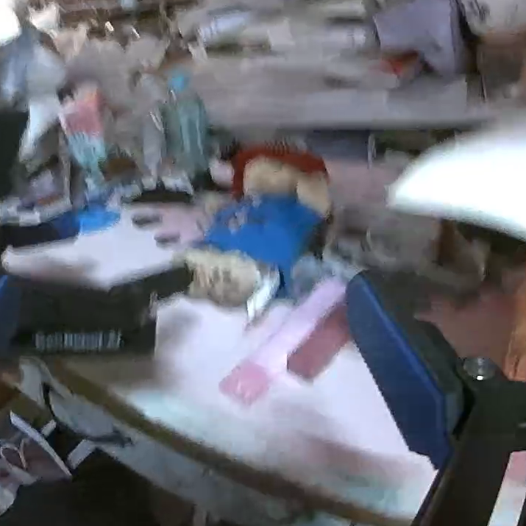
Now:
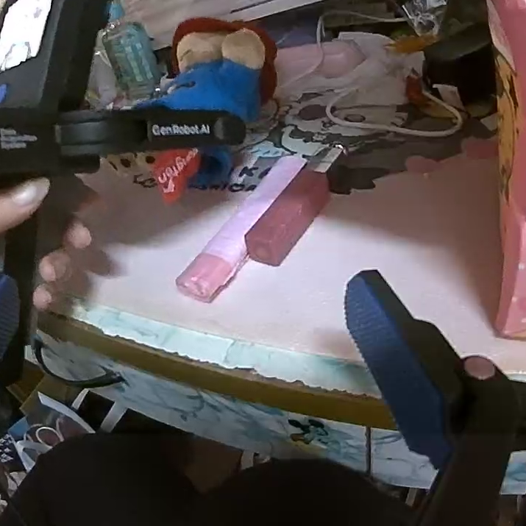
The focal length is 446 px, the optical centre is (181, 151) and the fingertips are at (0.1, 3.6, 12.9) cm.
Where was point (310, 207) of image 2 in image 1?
[346, 336]
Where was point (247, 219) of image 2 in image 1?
[289, 337]
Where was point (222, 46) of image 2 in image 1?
[296, 185]
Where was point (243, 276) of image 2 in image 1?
[280, 389]
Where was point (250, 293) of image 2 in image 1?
[284, 405]
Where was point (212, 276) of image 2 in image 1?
[254, 386]
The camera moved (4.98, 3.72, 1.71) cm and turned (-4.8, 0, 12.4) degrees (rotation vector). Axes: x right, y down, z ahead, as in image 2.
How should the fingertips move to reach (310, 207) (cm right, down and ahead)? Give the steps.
In image 1: (346, 336)
Lens distortion: too large to triangulate
Depth ≈ 22.8 cm
Right of the camera ≈ 6.8 cm
Down from the camera ≈ 3.0 cm
Offset = (right, down, depth) − fingertips = (6.8, 3.0, 22.8) − (0.1, 3.6, 12.9) = (6.7, -0.6, 9.9) cm
Would closing now pinch that exact spot? no
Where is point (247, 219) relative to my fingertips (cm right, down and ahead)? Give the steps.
In image 1: (289, 337)
Lens distortion: too large to triangulate
Depth ≈ 23.5 cm
Right of the camera = (x − centre x) × depth / focal length = (247 − 181) × 23.5 / 446 = 3.5 cm
Down from the camera = (y − centre y) × depth / focal length = (219 − 151) × 23.5 / 446 = 3.6 cm
Offset = (right, down, depth) − fingertips = (3.5, 3.6, 23.5) − (0.1, 3.6, 12.9) = (3.4, 0.0, 10.6) cm
Would closing now pinch that exact spot? no
